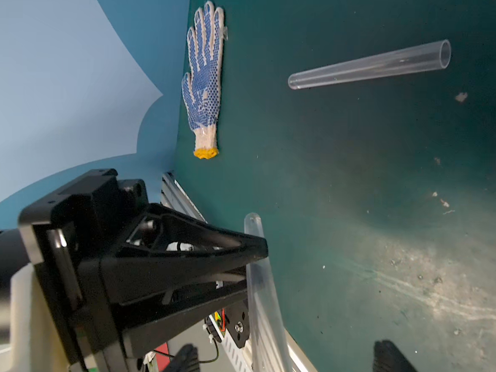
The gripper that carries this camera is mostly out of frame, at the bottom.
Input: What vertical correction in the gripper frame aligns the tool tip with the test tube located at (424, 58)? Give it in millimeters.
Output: You'd move 83 millimeters up.
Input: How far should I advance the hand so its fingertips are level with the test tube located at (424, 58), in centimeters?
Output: Around 14.8 centimeters to go.
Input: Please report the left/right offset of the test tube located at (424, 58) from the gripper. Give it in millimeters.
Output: Best guess: 95 millimeters to the right.
